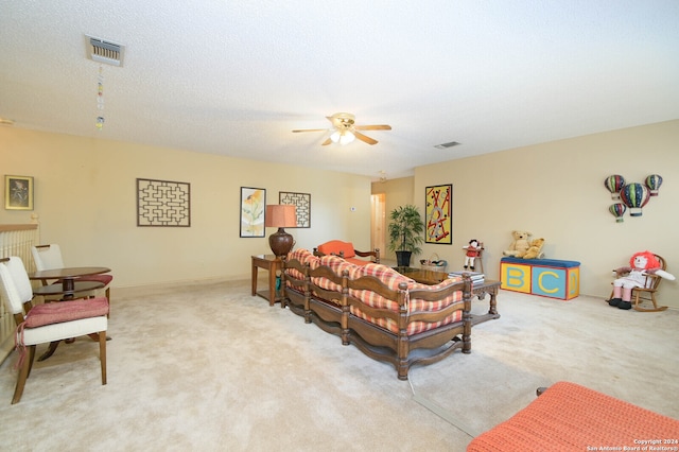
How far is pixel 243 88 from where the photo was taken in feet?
10.0

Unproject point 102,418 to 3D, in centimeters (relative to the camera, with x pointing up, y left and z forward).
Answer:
(-113, 139, 172)

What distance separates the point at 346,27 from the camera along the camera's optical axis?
2.11 m

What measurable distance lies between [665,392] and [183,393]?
3.29m

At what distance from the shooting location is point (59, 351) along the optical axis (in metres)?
2.59

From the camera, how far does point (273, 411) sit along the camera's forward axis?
1.79 meters

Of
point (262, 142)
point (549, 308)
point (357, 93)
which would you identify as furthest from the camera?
point (262, 142)

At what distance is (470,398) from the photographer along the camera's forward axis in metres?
1.94

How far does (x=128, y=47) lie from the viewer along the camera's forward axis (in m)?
2.34

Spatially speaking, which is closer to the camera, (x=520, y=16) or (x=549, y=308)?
(x=520, y=16)

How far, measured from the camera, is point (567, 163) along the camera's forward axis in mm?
4809

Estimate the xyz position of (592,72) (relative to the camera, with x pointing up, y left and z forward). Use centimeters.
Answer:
(142, -234, 271)

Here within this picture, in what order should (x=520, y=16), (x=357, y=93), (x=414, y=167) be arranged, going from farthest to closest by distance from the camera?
(x=414, y=167) > (x=357, y=93) > (x=520, y=16)

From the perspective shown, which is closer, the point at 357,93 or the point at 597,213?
the point at 357,93

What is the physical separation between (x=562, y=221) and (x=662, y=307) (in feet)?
5.33

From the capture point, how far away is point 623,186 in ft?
13.9

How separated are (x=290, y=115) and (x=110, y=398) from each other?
3280 mm

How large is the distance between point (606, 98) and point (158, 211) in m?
6.71

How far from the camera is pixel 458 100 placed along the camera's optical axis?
332 centimetres

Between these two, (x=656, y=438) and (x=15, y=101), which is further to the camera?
(x=15, y=101)

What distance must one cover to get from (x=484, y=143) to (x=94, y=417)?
19.0 ft

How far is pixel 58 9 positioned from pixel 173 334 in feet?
9.13

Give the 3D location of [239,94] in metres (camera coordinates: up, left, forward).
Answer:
(1.43, 1.10, 3.21)
